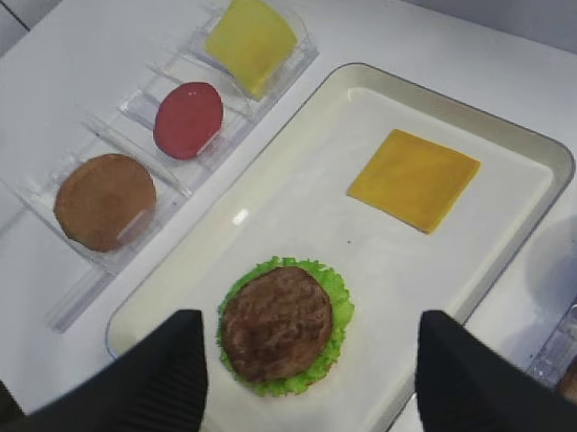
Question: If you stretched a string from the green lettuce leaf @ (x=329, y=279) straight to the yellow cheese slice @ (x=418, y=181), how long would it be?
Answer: Just about 0.126 m.

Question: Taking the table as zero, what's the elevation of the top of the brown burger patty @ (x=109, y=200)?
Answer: Its top is 0.099 m up.

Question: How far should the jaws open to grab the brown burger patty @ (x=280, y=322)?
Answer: Maybe 0.089 m.

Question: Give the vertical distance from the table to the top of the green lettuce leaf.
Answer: Its top is 0.029 m up.

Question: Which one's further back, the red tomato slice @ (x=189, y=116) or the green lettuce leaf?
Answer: The red tomato slice is deeper.

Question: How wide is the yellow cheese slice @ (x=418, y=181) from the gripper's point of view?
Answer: About 0.091 m across.

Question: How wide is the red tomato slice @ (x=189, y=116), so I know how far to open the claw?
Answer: It's about 0.082 m across.

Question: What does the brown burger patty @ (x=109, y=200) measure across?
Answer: About 0.093 m across.

